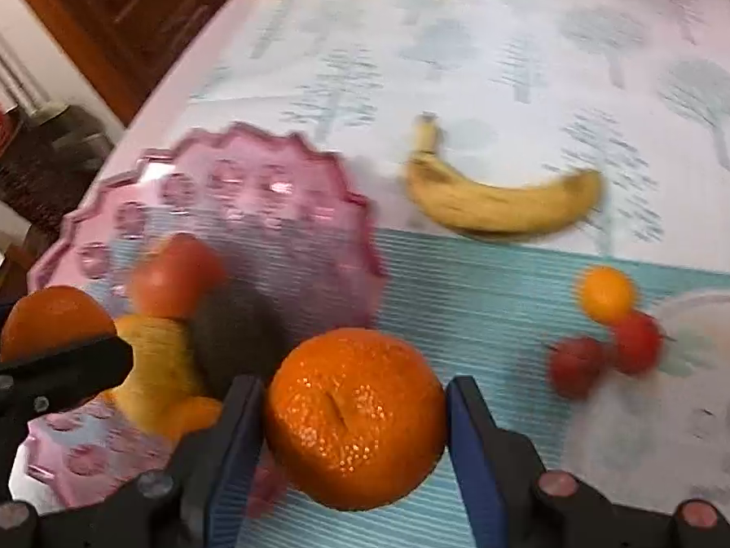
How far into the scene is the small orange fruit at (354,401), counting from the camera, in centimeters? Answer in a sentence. The distance from the camera to the small orange fruit at (354,401) is 10.7 cm.
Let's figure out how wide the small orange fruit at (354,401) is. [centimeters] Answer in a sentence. The true width of the small orange fruit at (354,401) is 4.1 cm.
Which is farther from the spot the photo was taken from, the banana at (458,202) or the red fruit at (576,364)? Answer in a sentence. Of the pair the banana at (458,202) and the red fruit at (576,364), the one farther out is the banana.
